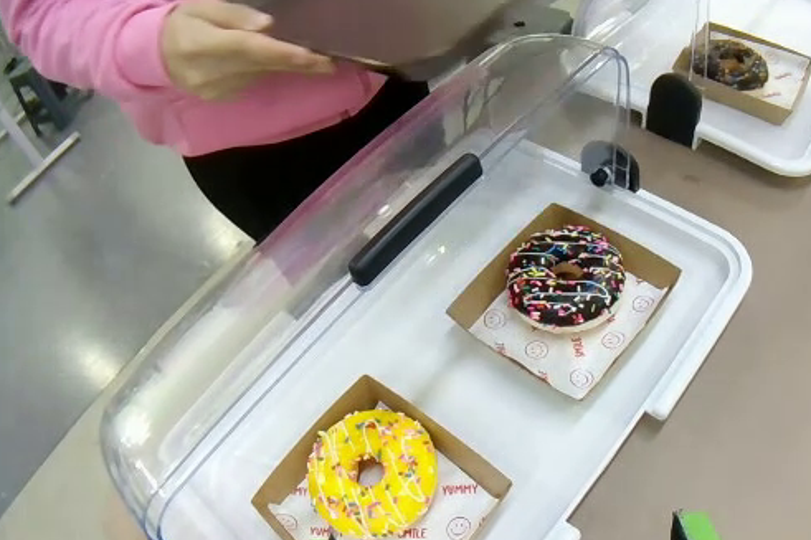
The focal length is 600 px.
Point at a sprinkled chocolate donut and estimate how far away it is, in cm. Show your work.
Pixel: (565, 279)
Edge pixels: (507, 279), (625, 279)
Size in pixels = 625 - 507 = 118 px
Physical size: about 9.1 cm
Depth = focal length * physical size / size in pixels = 600 * 9.1 / 118 = 46.3 cm
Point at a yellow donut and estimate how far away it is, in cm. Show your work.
Pixel: (388, 438)
Edge pixels: (309, 475), (435, 475)
Size in pixels = 435 - 309 = 126 px
Physical size: about 9.0 cm
Depth = focal length * physical size / size in pixels = 600 * 9.0 / 126 = 42.9 cm
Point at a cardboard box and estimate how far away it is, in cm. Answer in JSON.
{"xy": [757, 103], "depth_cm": 55.2}
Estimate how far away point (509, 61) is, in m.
0.367
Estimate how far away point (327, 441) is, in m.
0.412
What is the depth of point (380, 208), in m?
0.302
